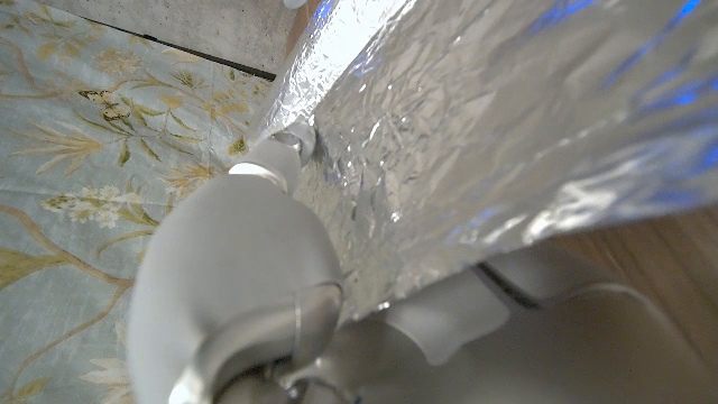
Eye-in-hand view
- is the camera less than 60 cm away from point (231, 36)
Yes or no?
- No
- Which is the far one, point (83, 177) or point (107, 109)?
- Point (107, 109)
- Next, the distance between point (131, 192) and point (138, 72).
- 30 cm
- Please tell me whether point (138, 72) or point (131, 192) is farther from the camera.
- Point (138, 72)
- Could you estimate how far point (129, 221) is from the camera?
- 39 cm
- Work out how far point (122, 225) is from the camera's viewpoint.
- 39 cm
